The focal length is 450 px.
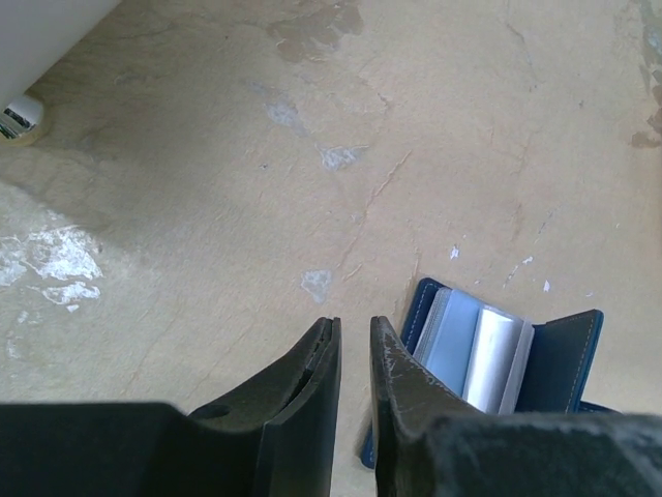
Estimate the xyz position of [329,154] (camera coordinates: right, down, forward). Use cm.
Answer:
(0.0, -5.1, 24.3)

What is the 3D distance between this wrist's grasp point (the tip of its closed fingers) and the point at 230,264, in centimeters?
9.5

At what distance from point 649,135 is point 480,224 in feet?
0.584

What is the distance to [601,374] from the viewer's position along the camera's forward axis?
27.8cm

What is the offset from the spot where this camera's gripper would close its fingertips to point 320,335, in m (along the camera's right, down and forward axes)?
(-0.011, -0.003, -0.028)

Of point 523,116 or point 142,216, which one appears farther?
point 523,116

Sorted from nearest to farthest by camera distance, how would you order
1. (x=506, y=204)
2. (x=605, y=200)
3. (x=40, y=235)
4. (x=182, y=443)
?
(x=182, y=443) → (x=40, y=235) → (x=506, y=204) → (x=605, y=200)

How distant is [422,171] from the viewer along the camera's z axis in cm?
25.8

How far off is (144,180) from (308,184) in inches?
3.07

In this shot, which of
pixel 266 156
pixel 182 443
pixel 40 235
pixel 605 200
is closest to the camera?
pixel 182 443

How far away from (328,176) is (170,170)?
7.8 centimetres

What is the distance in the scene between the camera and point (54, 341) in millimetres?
199

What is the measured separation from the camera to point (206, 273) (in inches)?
8.61

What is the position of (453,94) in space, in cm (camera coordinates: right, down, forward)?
(7.7, -9.6, 27.1)

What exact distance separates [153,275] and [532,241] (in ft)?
0.721

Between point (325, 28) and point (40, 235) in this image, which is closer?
point (40, 235)

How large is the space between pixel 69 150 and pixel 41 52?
8.8 cm

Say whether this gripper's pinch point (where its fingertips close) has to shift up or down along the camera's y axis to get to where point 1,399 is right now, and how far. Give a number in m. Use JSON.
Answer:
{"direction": "down", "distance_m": 0.034}

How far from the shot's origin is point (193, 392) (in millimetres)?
211

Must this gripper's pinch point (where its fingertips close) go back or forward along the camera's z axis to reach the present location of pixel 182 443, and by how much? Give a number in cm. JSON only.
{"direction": "back", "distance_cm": 11.2}

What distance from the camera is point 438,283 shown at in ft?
0.805

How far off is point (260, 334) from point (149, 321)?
50mm

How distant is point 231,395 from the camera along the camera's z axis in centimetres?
8.5

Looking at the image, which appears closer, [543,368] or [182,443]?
[182,443]

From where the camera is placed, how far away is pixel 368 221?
0.245 meters

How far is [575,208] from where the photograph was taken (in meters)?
0.288

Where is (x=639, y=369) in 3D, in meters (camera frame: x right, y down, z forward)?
(0.216, 0.085, 0.288)
